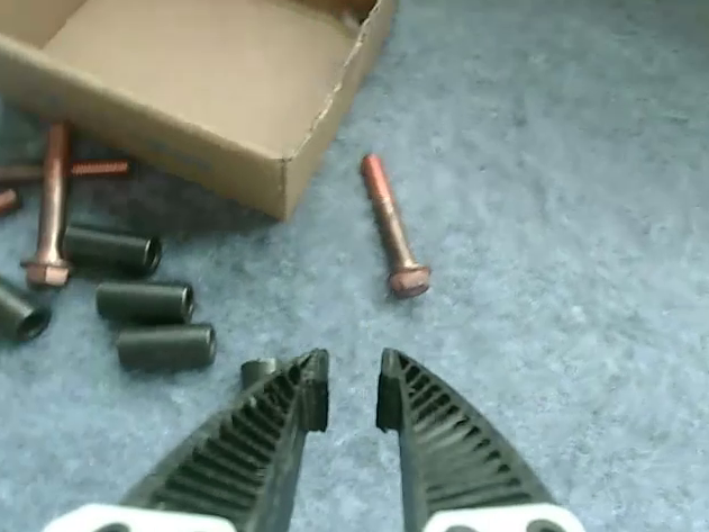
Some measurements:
- Could you check if pixel 447,105 is closer to the camera than 4.5 inches? Return a boolean.
- false
- What's the z-distance of pixel 233,318 from the camera?
- 8.7 inches
- Can you estimate how far pixel 96,92 is from pixel 624,68?
- 11.1 inches
- Figure out whether pixel 624,68 or pixel 193,164 is nearer the camera.
- pixel 193,164
- Farther one, pixel 96,92 or pixel 194,179?
- pixel 194,179
- Tell me how far into the scene pixel 371,520 sits, measured from the camera.
- 7.8 inches
